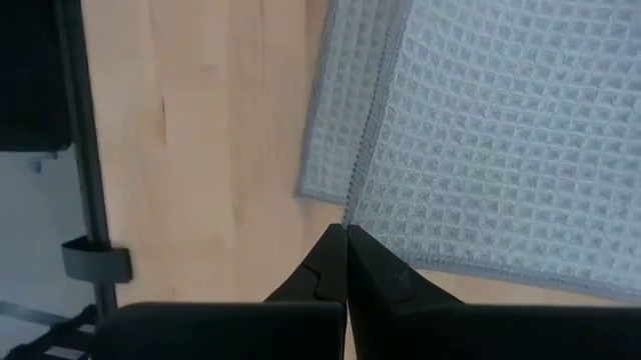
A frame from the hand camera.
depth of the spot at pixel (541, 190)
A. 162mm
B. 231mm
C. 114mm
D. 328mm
A. 162mm
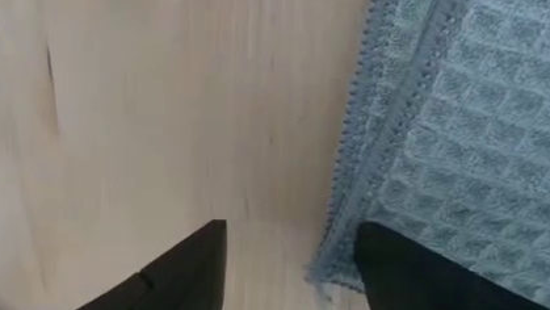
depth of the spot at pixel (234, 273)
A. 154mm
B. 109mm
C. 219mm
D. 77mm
B. 109mm
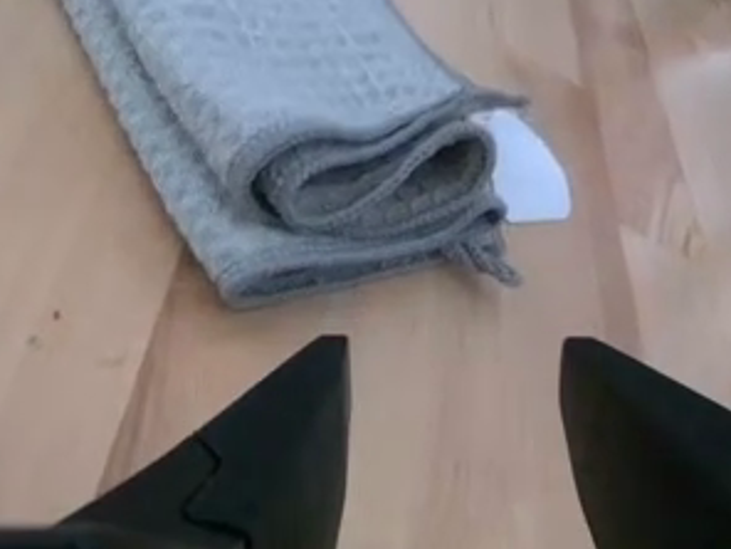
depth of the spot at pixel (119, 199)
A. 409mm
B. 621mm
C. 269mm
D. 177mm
D. 177mm
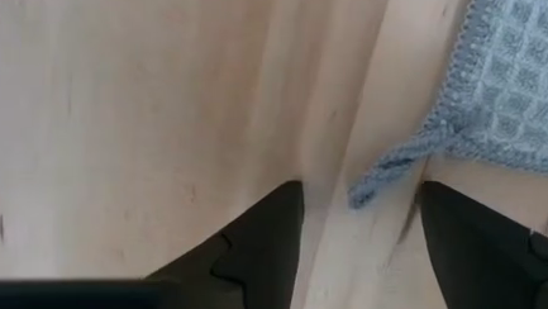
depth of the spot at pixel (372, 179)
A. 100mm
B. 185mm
A. 100mm
